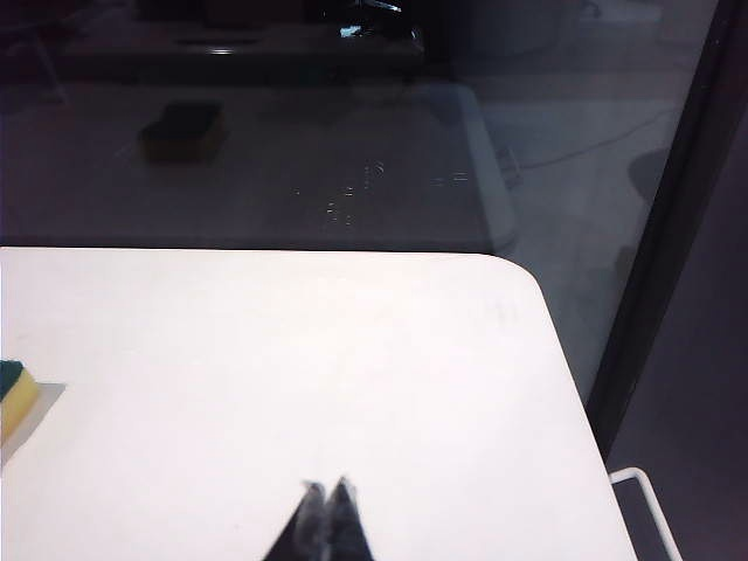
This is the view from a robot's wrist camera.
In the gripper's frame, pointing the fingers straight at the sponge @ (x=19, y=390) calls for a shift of 19.8 centimetres left and 12.9 centimetres down.
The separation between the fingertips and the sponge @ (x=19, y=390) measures 28.4 centimetres.
